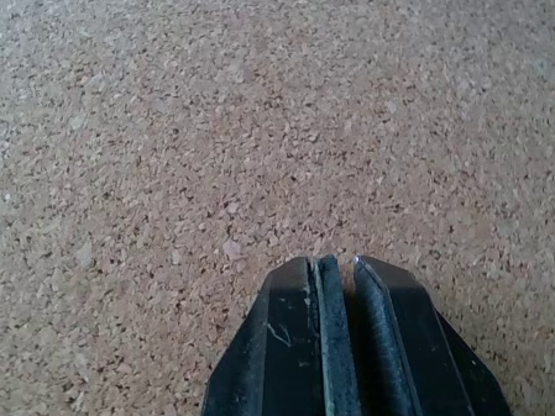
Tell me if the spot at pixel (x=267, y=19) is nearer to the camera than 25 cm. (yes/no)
Yes.
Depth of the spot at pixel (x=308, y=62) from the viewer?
13.9 cm.
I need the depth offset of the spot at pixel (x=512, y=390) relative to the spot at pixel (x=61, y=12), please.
-5.5 cm.
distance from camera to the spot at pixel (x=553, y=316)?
10.2 cm.
